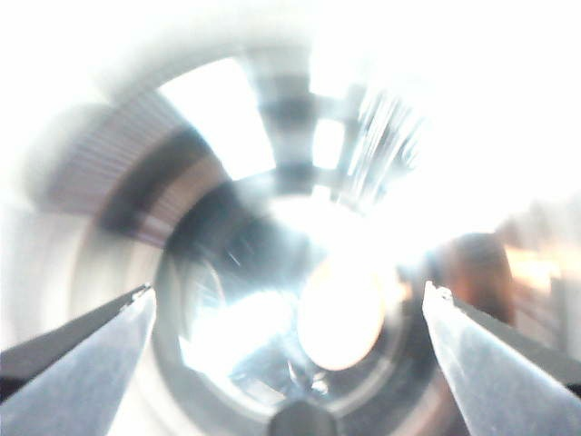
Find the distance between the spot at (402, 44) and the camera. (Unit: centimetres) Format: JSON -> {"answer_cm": 23.8}
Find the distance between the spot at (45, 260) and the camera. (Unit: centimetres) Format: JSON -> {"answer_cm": 18.5}
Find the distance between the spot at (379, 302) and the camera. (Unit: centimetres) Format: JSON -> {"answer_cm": 28.1}
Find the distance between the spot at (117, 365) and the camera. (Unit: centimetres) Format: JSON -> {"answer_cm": 9.5}
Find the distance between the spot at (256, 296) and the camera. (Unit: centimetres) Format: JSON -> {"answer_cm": 28.4}
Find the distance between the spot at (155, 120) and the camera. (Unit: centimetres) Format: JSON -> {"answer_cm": 21.4}
